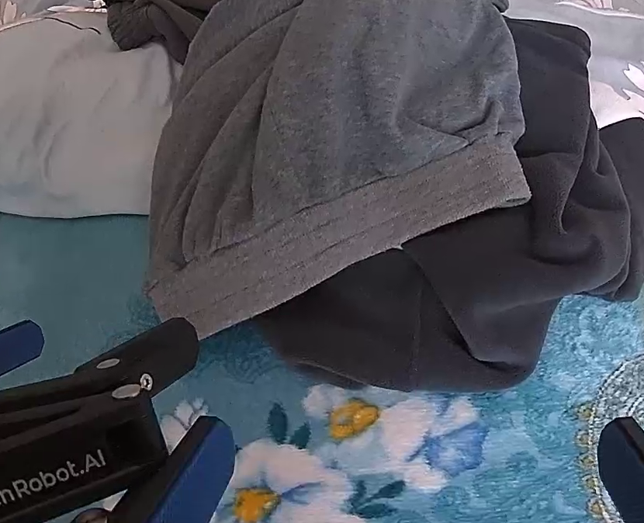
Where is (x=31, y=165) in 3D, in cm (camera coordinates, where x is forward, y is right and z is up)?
(33.8, -24.5, 8.1)

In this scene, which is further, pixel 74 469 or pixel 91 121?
pixel 91 121

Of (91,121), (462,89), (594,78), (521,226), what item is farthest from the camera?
(594,78)

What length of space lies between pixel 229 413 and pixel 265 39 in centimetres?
21.3

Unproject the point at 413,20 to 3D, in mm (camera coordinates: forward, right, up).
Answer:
(252, 48, 143)

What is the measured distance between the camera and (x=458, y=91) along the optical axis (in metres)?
0.268

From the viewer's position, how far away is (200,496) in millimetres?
93

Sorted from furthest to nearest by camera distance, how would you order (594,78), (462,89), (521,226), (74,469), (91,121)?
(594,78) > (91,121) > (462,89) > (521,226) > (74,469)

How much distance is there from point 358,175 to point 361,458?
15.2cm

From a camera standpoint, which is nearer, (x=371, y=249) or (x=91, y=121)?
(x=371, y=249)

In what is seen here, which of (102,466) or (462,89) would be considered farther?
(462,89)

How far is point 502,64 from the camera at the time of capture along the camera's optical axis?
0.904 feet

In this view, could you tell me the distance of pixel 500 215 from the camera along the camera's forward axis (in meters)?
0.244

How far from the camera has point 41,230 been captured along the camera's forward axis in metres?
0.360

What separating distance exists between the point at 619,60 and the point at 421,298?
38.8cm

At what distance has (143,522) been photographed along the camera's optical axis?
0.238 feet

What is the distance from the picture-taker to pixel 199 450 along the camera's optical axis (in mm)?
96

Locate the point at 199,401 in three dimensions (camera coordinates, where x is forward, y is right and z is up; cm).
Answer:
(26.4, -7.4, -7.9)

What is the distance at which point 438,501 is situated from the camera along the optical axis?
0.216m

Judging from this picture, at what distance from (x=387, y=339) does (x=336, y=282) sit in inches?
1.66

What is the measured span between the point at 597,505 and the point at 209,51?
349 millimetres

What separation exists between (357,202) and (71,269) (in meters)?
0.229

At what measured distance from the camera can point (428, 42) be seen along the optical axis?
260 millimetres
